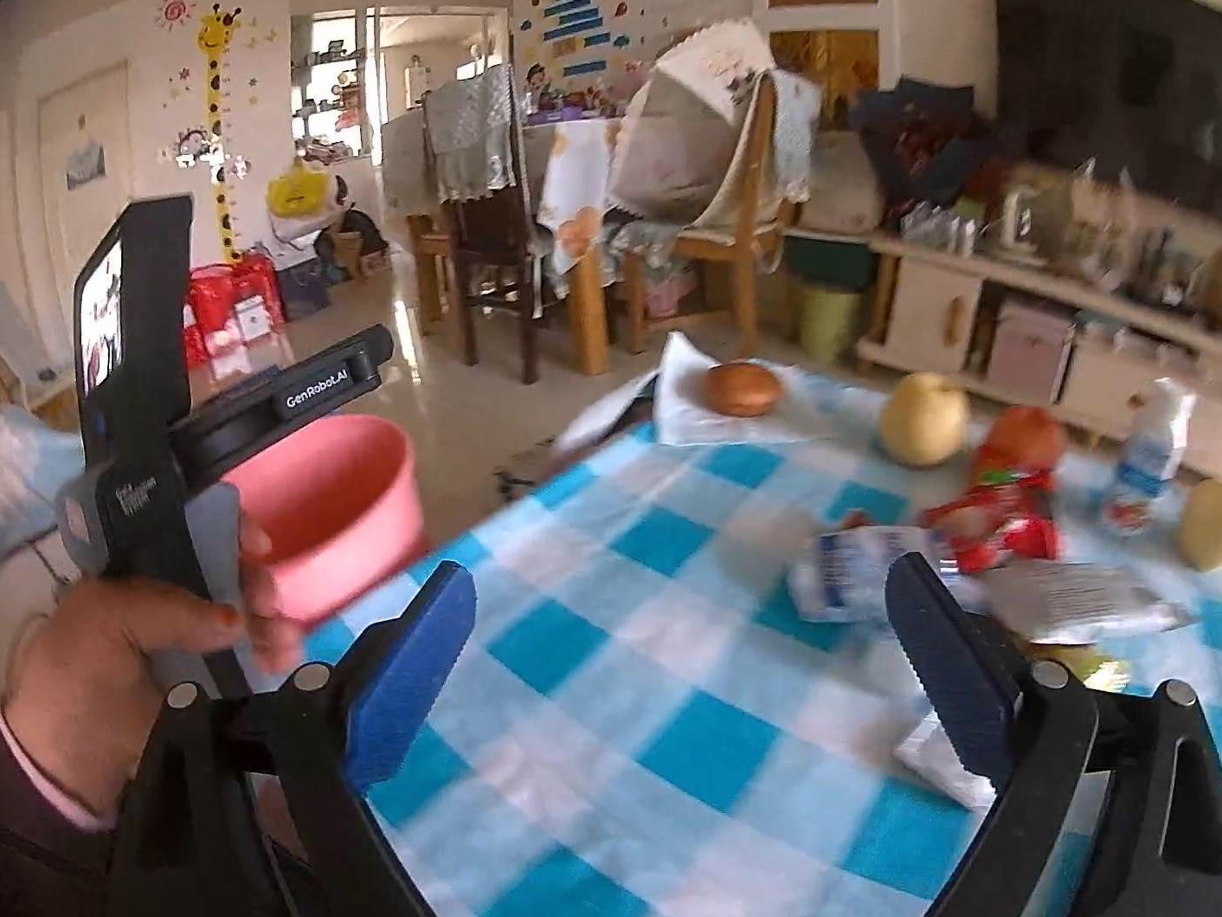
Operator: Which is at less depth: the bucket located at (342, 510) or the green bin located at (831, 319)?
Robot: Looks like the bucket.
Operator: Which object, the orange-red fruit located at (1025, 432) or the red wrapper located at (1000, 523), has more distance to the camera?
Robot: My answer is the orange-red fruit.
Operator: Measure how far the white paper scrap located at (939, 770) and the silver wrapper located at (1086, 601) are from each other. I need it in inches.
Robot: 5.0 inches or so.
